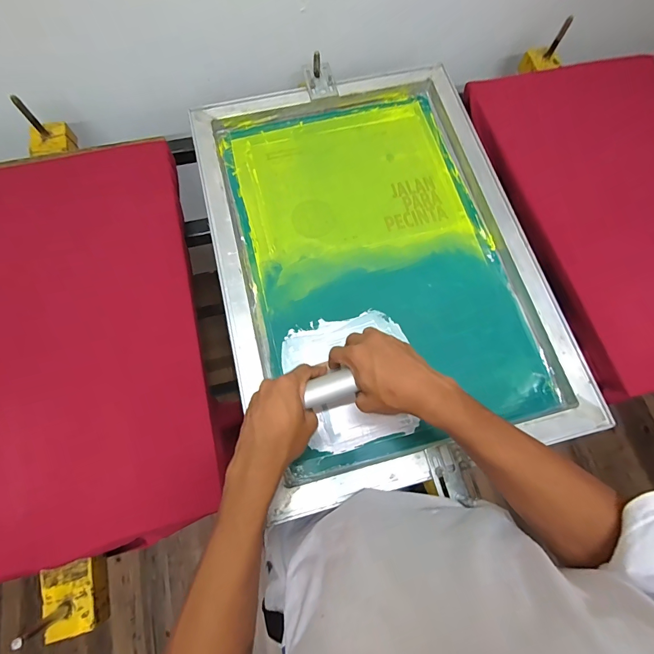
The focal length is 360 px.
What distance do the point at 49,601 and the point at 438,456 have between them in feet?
1.651

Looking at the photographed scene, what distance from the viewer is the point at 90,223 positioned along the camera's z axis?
61.3 centimetres

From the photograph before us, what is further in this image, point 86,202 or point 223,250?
point 86,202

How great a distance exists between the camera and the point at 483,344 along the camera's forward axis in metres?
0.535

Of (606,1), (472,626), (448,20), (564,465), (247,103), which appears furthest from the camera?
(606,1)

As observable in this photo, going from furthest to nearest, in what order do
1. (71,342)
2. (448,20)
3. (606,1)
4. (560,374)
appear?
(606,1), (448,20), (71,342), (560,374)

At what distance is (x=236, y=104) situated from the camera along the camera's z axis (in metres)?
0.631

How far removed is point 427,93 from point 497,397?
550 mm

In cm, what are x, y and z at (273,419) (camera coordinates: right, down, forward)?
(-5.2, 8.9, 34.8)

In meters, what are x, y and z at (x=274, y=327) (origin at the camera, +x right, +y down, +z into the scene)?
(-0.077, 0.000, 0.532)

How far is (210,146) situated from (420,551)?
0.630m

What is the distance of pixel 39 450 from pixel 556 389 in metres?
0.726

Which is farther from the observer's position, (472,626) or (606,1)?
(606,1)

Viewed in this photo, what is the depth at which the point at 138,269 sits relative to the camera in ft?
2.083

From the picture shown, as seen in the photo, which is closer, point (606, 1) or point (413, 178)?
point (413, 178)

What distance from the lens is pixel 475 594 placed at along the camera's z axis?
0.772 ft

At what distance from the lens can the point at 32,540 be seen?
17.73 inches

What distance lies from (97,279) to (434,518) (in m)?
0.617

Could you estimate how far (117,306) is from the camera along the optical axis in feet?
1.992

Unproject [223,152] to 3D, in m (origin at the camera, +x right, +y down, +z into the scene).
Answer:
(-0.180, -0.305, 0.628)

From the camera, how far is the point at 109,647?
42.18 inches

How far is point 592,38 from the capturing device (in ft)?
3.570

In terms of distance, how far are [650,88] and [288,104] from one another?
2.378ft
